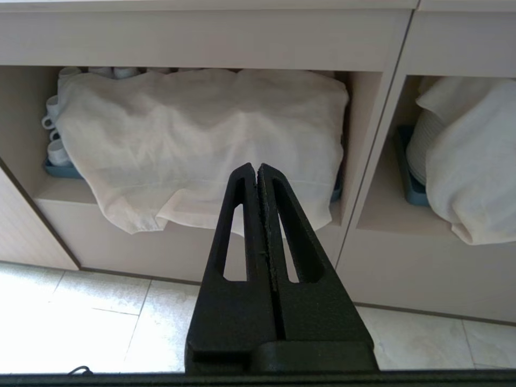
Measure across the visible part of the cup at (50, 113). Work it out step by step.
Real size ≈ 9.7 cm
Edges: (46, 129), (55, 95)
Apparent size = √((55 − 46)² + (129 − 95)²) = 35 px
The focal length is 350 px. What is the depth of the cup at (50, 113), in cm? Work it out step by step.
Depth = focal length × real size ÷ apparent size = 350 × 9.7 ÷ 35 = 97.0 cm
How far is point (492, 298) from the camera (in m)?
0.919
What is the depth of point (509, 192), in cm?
71.1
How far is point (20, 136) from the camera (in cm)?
87.7
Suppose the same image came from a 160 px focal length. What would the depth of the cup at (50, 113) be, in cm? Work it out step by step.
Depth = focal length × real size ÷ apparent size = 160 × 9.7 ÷ 35 = 44.3 cm
